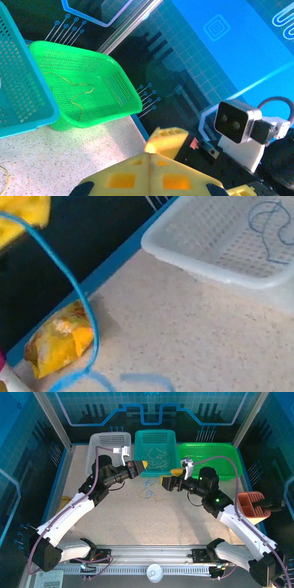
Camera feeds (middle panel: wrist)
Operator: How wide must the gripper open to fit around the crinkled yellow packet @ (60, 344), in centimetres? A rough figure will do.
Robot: about 11 cm
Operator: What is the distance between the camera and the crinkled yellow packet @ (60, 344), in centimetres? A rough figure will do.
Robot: about 61 cm
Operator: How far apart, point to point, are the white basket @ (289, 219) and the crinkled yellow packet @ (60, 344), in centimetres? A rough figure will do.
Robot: about 39 cm
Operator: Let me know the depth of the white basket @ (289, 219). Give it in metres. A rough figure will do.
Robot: about 0.62 m
